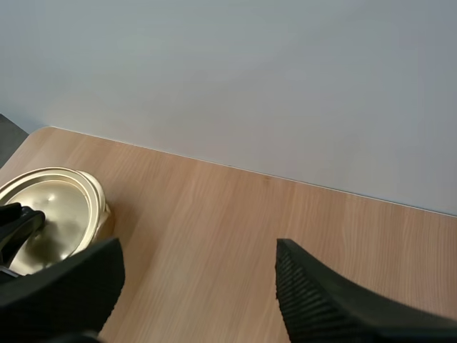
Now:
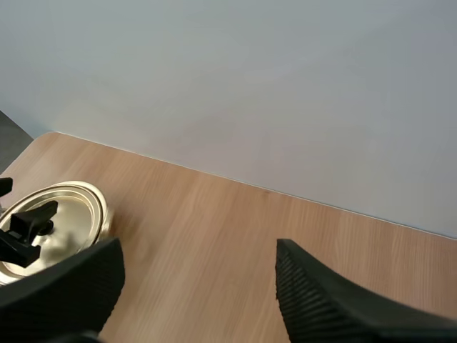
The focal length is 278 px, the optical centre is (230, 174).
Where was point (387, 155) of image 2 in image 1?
[395, 133]
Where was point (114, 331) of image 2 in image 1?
[117, 326]
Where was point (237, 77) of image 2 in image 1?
[227, 55]
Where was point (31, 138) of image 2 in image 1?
[27, 134]
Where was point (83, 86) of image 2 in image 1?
[70, 76]
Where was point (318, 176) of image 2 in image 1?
[322, 160]
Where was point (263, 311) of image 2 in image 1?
[268, 302]
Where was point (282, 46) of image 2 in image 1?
[273, 15]
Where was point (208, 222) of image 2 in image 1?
[208, 212]
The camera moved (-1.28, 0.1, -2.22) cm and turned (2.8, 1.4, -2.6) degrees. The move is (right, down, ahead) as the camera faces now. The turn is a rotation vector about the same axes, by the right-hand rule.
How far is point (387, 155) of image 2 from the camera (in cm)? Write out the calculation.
Same point in image 1: (395, 133)
Lens distortion: small
Without the rotation = (395, 133) rotated by (-2.8, -1.4, 2.6) degrees = (386, 154)
Shift in x = 386 - 387 = -1 px, too small to triangulate
Estimated depth ~ 33.0 cm
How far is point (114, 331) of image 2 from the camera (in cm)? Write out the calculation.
Same point in image 1: (117, 326)
Lens distortion: small
Without the rotation = (117, 326) rotated by (-2.8, -1.4, 2.6) degrees = (98, 340)
Shift in x = 98 - 114 = -16 px
Pixels from centre = 98 - 230 = -132 px
Depth = (focal length * move right - pixels from centre * move ahead) / shift = (278 * (-1.28) - (-132) * (-2.22)) / (-16) = (-355.84 - 293.04) / (-16) = -648.88 / (-16) = 40.6 cm
